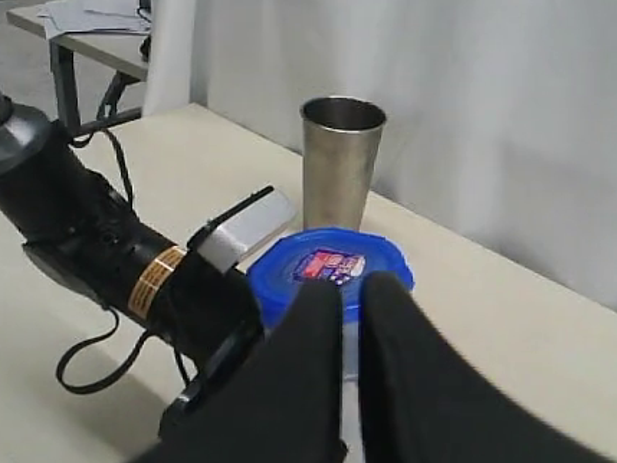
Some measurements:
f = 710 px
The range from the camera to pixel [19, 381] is 0.582 meters.
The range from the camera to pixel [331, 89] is 0.864 meters.
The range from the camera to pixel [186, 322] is 0.456 meters.
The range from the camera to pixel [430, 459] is 0.064 meters.
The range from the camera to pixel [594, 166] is 0.678 meters.
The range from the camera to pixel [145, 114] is 1.018 meters.
